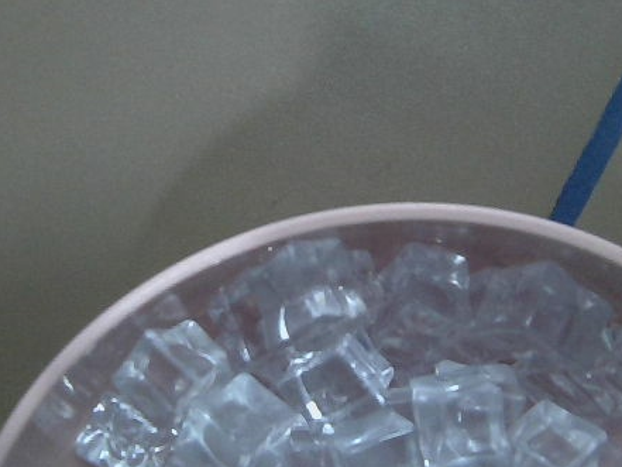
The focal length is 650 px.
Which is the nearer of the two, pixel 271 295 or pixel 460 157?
pixel 271 295

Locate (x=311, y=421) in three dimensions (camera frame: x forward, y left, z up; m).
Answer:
(0.185, 0.000, -0.053)

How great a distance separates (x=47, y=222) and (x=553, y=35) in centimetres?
18.8

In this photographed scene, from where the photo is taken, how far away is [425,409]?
0.588ft

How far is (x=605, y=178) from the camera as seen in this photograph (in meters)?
0.234

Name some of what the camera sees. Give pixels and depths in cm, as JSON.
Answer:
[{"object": "pink bowl", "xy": [402, 215], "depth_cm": 13.1}]

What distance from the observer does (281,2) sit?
0.222 m

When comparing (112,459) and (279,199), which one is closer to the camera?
(112,459)

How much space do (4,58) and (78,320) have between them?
95 mm

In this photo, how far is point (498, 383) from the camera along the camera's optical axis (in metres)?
0.183

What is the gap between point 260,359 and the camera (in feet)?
0.593

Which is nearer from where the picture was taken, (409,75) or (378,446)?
(378,446)

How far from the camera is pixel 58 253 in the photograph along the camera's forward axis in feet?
0.750

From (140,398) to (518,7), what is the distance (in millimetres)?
177

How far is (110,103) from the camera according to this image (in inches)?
8.80

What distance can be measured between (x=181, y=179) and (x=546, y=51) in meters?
0.135

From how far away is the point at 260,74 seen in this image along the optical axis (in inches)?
8.83

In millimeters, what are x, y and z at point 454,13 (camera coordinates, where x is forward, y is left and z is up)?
(225, -49, 76)
